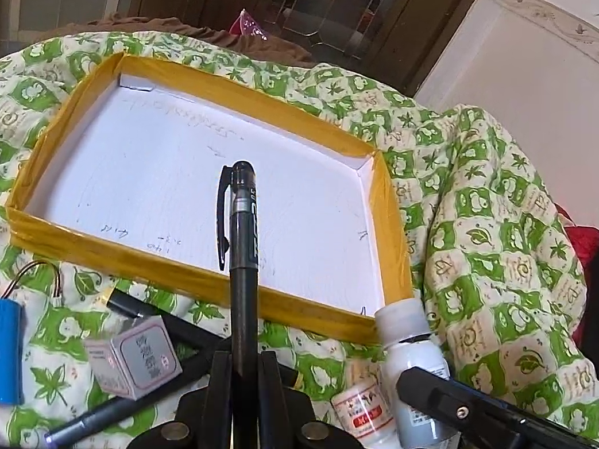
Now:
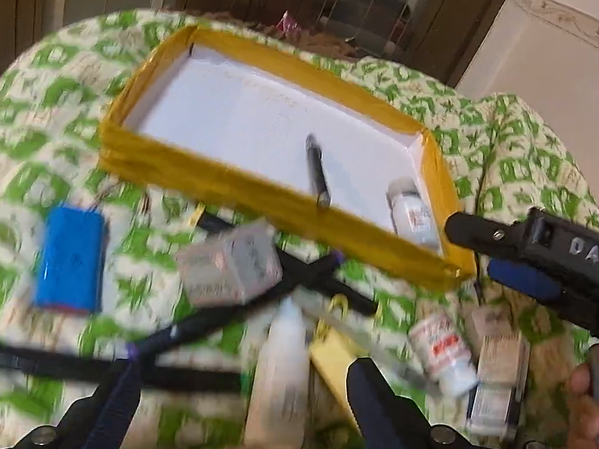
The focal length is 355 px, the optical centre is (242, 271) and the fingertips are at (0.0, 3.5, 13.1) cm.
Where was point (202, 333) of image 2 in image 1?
[112, 422]
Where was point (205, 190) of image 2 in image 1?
[115, 268]
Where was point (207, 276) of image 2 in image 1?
[108, 375]
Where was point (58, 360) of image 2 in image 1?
out of view
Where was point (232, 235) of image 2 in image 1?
[124, 334]
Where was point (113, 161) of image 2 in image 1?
[24, 241]
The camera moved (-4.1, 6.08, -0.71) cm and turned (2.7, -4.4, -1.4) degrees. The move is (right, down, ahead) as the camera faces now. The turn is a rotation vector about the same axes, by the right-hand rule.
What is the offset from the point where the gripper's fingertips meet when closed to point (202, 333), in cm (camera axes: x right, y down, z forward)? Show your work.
Match in image 1: (112, 422)
Lens distortion: too large to triangulate
Estimated depth ≈ 19.1 cm
Right of the camera = (x - centre x) × depth / focal length = (202 - 242) × 19.1 / 355 = -2.2 cm
Down from the camera = (y - centre y) × depth / focal length = (333 - 271) × 19.1 / 355 = 3.3 cm
Offset = (right, down, depth) - fingertips = (-2.2, 3.3, 19.1) - (0.0, 3.5, 13.1) = (-2.2, -0.2, 6.0) cm
Between the fingers? no
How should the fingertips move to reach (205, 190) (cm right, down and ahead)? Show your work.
Match in image 1: (115, 268)
Lens distortion: small
Without the rotation = (115, 268) rotated by (-2.7, 4.4, 1.4) degrees = (145, 282)
Disparity in y = 282 - 190 = 92 px
Pixels from centre = 282 - 271 = 11 px
Depth = (focal length × move down - pixels from centre × move ahead) / disparity = (355 × 6.08 - 11 × (-0.71)) / 92 = (2158.4 - (-7.81)) / 92 = 2166.21 / 92 = 23.5 cm
Right of the camera = (x - centre x) × depth / focal length = (205 - 242) × 23.5 / 355 = -2.4 cm
Down from the camera = (y - centre y) × depth / focal length = (190 - 271) × 23.5 / 355 = -5.4 cm
Offset = (right, down, depth) - fingertips = (-2.4, -5.4, 23.5) - (0.0, 3.5, 13.1) = (-2.4, -8.9, 10.4) cm
Between the fingers? no
